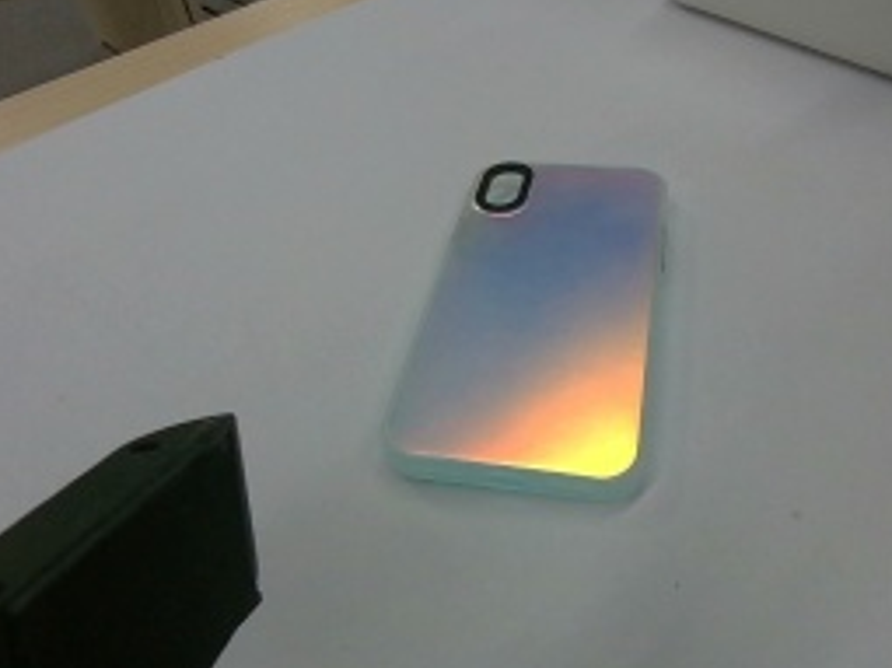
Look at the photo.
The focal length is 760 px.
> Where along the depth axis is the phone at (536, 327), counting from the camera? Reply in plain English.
The phone at (536, 327) sits about 9.9 inches away.
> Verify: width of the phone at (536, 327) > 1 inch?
Yes
